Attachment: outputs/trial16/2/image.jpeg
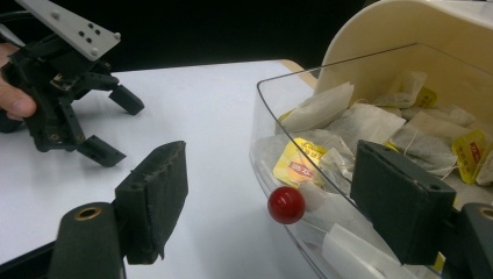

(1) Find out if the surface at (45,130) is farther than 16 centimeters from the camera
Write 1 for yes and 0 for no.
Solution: 1
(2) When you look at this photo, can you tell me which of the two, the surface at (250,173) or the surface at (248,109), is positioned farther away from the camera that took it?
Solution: I think the surface at (248,109).
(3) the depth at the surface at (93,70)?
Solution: Around 29.6 centimeters.
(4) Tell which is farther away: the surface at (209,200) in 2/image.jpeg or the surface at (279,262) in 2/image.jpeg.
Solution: The surface at (209,200) in 2/image.jpeg is further away.
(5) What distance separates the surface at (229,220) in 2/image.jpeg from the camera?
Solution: I'd estimate 24.8 centimeters.
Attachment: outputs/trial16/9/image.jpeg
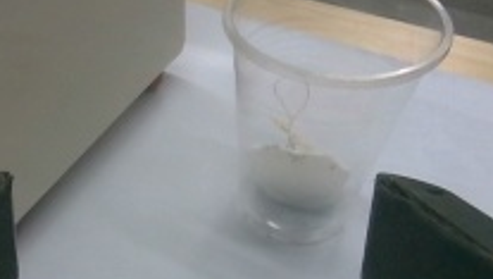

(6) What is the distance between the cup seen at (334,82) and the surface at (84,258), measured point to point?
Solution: Straight line: 12.7 centimeters.
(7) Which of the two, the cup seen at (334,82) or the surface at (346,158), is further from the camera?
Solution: That's the surface at (346,158).
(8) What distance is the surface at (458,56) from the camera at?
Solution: That's 37.5 centimeters.
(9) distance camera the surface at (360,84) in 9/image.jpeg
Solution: Roughly 15.3 centimeters from the viewpoint.
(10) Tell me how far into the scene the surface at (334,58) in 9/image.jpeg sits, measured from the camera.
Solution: Around 22.3 centimeters.
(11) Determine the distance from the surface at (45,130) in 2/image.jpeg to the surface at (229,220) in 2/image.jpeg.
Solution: I'd say 18.3 centimeters.
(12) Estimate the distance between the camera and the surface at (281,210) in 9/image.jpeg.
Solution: 21.5 centimeters or so.
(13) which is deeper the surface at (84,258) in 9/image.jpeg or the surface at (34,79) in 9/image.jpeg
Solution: It's the surface at (84,258) in 9/image.jpeg.
